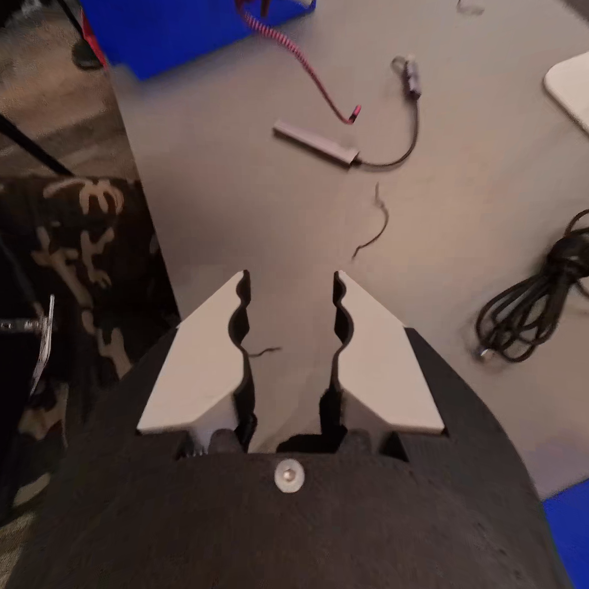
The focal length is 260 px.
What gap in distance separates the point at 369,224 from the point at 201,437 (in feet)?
0.834

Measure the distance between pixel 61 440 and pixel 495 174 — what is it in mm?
536

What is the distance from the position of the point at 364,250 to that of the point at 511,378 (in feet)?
0.550

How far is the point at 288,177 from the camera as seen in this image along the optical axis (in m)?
0.293

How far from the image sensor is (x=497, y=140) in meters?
0.285

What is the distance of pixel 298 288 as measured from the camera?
256 mm

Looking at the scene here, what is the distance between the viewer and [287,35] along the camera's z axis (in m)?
0.355

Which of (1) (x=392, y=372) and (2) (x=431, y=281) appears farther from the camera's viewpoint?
(2) (x=431, y=281)

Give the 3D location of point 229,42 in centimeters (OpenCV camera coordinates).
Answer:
(-8.9, -34.4, 35.4)

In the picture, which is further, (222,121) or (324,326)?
(222,121)

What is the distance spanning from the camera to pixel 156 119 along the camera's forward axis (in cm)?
33.0

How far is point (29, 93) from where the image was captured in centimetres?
138.9

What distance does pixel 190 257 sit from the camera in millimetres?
273

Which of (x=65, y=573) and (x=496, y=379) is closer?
(x=65, y=573)

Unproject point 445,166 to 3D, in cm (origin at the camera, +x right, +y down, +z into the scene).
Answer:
(16.3, -13.9, 28.2)

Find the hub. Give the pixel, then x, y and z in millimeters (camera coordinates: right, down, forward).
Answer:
(315,140), at (23, -175, 294)

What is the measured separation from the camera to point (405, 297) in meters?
0.246

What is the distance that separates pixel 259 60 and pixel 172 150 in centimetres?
17.4
